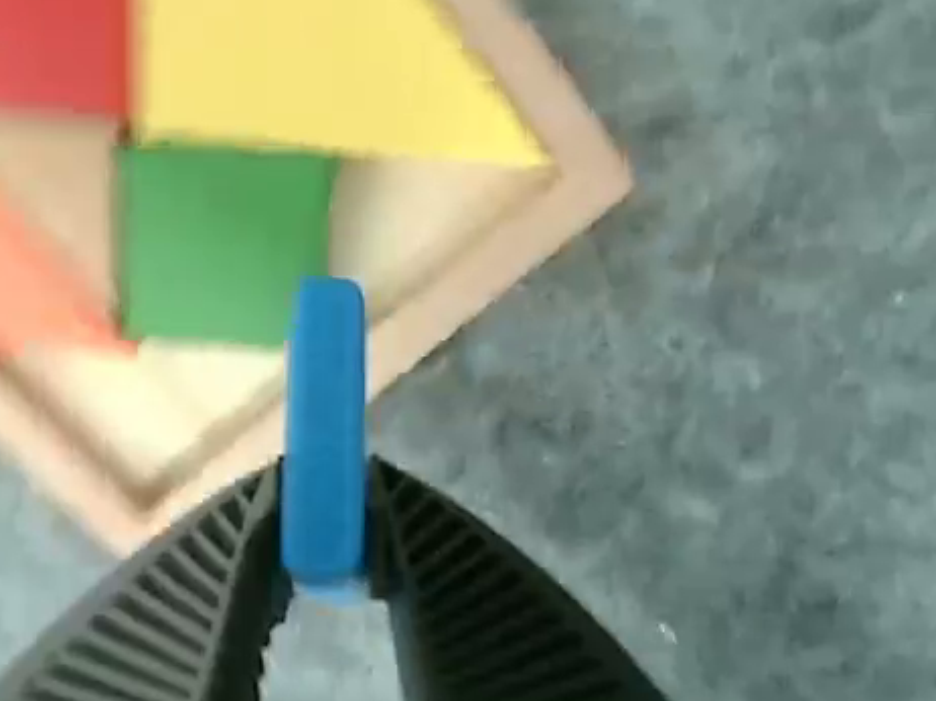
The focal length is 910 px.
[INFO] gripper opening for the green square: 3.7 centimeters
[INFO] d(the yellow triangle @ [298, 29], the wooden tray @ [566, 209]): 5.4 centimeters
